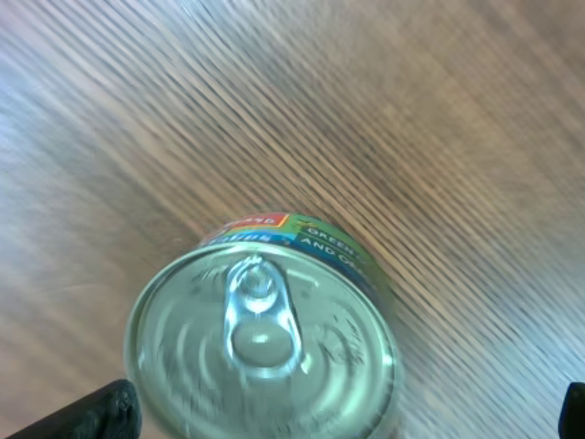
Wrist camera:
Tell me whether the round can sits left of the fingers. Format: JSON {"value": true}
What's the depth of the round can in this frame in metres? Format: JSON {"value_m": 0.12}
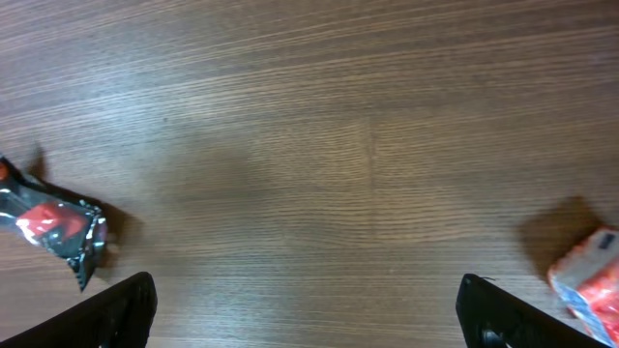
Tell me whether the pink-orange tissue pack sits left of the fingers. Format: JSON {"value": false}
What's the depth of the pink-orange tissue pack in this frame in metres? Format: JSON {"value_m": 0.20}
